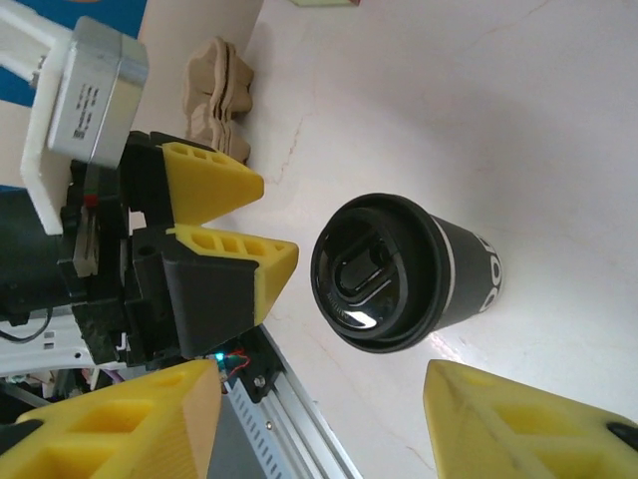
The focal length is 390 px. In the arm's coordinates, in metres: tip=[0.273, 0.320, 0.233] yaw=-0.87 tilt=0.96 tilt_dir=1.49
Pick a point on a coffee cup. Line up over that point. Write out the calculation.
Coffee cup: pixel (399, 274)
Going straight down, the gripper lands at: (572, 330)
Gap right in the image ~ -0.040 m
Gap up in the image ~ 0.031 m
Image right, in the arm's axes = (cos(yaw), sin(yaw)) = (cos(-0.87), sin(-0.87)) = (0.645, -0.764)
Image up, in the arm's axes = (-sin(yaw), cos(yaw)) = (0.764, 0.645)
Move = gap right * image right + gap up * image up = -0.040 * (0.645, -0.764) + 0.031 * (0.764, 0.645) = (-0.002, 0.051) m
Goal = tip + move = (0.273, 0.320) + (-0.002, 0.051) = (0.271, 0.371) m
Length of the move = sqrt((-0.002)**2 + 0.051**2) = 0.051 m
Lined up to begin with (within 0.02 m)? 0.051 >= 0.02, so no
